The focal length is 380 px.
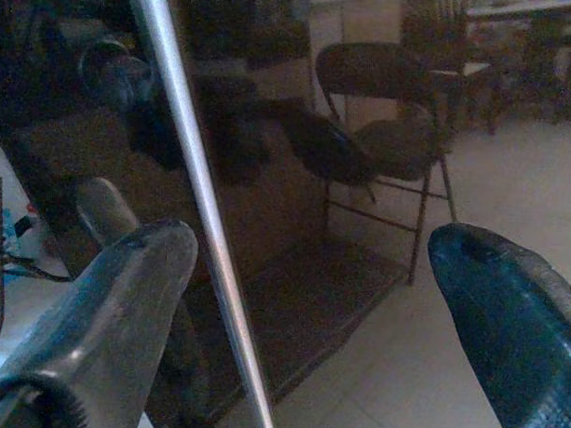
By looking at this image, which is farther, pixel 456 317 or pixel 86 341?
pixel 456 317

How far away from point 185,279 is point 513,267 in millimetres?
74

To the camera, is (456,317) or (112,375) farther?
(456,317)

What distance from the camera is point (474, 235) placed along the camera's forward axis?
0.083m

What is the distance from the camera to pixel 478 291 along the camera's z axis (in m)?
0.078

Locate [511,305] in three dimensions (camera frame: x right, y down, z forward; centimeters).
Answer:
(4.0, 1.6, 6.7)

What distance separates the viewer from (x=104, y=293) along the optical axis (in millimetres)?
64

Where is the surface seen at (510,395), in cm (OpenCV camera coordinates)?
(4.0, 3.2, 6.7)

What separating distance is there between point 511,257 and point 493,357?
0.064 feet

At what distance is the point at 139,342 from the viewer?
69 millimetres

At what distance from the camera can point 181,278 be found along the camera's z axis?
9.2cm

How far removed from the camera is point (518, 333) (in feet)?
0.216

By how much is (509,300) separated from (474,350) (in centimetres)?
1.7

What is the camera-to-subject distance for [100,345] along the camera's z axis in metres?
0.058

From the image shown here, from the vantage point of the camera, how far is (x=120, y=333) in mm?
63

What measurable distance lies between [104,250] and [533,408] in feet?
0.271

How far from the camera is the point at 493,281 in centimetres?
7.3

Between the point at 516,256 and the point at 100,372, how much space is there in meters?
0.076

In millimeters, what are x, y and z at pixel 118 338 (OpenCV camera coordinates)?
(-27, 20, 62)
